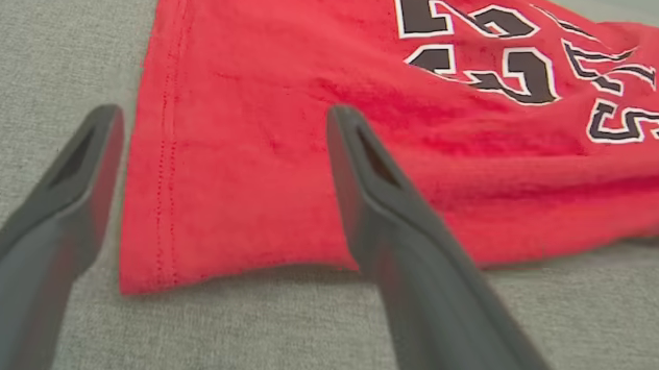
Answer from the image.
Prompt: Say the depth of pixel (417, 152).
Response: Pixel (417, 152) sits about 23.7 cm away.

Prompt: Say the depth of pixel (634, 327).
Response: Pixel (634, 327) sits about 24.1 cm away.

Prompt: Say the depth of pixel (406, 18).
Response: Pixel (406, 18) sits about 29.7 cm away.

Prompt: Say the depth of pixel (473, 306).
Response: Pixel (473, 306) sits about 7.3 cm away.

